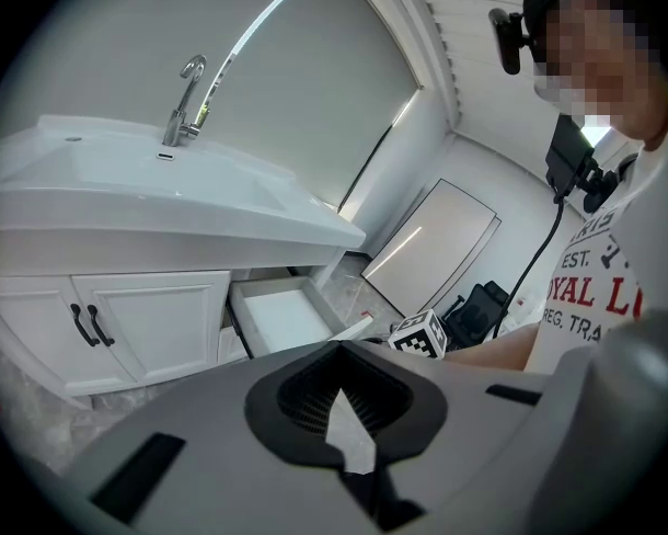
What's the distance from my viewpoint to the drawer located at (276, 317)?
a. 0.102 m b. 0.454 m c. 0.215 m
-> b. 0.454 m
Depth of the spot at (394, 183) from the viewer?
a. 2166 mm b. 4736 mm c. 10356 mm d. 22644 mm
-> a. 2166 mm
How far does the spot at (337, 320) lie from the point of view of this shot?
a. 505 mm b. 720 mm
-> a. 505 mm
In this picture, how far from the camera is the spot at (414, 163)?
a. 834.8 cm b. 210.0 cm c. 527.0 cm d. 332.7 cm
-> b. 210.0 cm
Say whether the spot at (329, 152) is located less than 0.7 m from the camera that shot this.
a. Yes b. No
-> b. No
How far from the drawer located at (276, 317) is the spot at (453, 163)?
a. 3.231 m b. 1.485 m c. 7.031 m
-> a. 3.231 m
